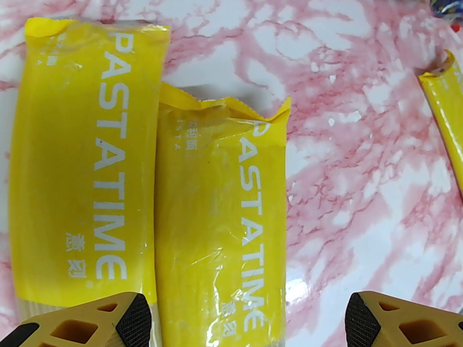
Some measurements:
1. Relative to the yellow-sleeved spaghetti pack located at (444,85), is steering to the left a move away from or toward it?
away from
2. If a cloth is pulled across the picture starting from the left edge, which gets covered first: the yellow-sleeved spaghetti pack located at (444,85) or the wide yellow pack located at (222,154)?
the wide yellow pack
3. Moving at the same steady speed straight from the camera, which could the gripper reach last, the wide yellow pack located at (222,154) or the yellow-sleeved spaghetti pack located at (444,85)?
the yellow-sleeved spaghetti pack
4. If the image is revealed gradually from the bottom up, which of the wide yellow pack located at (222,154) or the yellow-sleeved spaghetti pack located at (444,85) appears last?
the yellow-sleeved spaghetti pack
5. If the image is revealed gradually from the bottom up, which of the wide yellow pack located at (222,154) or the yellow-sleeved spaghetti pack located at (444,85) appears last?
the yellow-sleeved spaghetti pack
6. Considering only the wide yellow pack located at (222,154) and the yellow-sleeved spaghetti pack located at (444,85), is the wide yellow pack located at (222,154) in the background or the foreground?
the foreground
